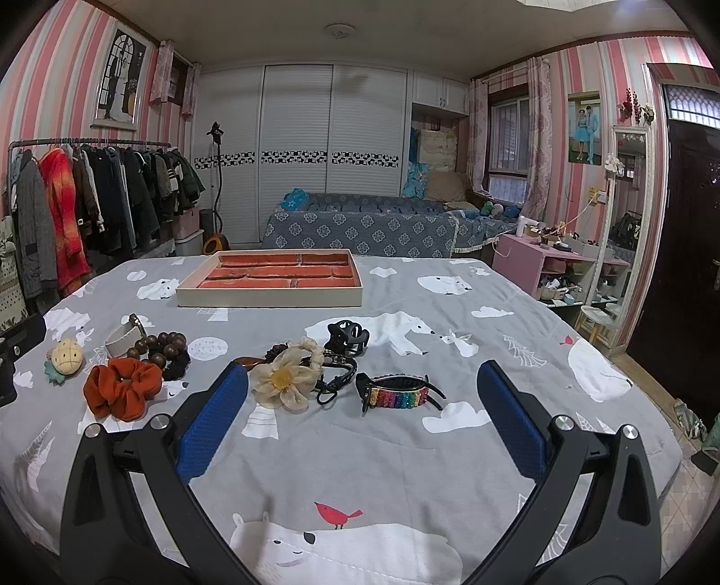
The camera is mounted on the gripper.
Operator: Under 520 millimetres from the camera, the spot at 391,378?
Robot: Yep.
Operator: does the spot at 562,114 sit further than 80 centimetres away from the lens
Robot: Yep.
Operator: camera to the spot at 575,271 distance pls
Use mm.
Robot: The depth is 1727 millimetres.
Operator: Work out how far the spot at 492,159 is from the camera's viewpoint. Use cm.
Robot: Depth: 319.1 centimetres.
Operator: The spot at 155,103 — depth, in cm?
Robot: 184.1 centimetres from the camera.
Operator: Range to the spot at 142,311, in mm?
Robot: It's roughly 388 millimetres from the lens.
